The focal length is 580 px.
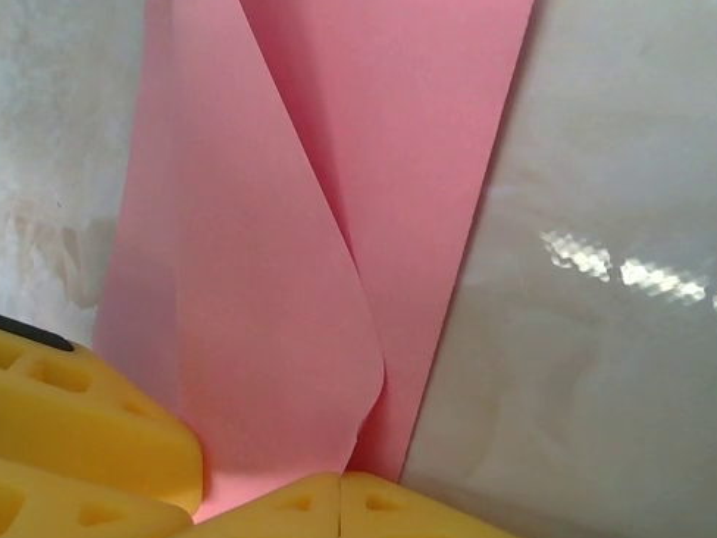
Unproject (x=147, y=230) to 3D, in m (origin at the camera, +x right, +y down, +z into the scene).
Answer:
(-0.049, -0.009, 0.133)

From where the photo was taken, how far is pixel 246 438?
10.2 centimetres

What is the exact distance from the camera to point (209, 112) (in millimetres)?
104

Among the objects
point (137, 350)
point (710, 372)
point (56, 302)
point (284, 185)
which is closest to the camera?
point (710, 372)

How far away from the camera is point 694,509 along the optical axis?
0.06 m

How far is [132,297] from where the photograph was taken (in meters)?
0.14

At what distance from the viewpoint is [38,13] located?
0.17 m

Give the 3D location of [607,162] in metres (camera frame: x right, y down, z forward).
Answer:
(0.030, -0.013, 0.070)

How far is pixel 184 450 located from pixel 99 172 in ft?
0.27

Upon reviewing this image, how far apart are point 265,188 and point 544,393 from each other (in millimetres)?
55

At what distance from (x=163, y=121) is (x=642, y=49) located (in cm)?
9.9

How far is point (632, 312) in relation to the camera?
6.9 cm

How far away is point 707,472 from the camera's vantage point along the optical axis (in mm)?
63

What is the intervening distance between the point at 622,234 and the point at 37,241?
0.545 feet

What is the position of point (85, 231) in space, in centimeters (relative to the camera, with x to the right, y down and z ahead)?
(-7.4, -1.0, 15.3)

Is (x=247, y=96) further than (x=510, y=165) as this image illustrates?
Yes

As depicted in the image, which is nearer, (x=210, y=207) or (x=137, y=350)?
(x=210, y=207)

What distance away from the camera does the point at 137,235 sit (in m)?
0.14

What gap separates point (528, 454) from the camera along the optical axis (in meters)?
0.08

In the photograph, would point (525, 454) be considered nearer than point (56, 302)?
Yes

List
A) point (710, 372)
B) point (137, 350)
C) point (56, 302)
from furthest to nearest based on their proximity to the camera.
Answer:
point (56, 302)
point (137, 350)
point (710, 372)

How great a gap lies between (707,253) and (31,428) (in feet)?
0.32
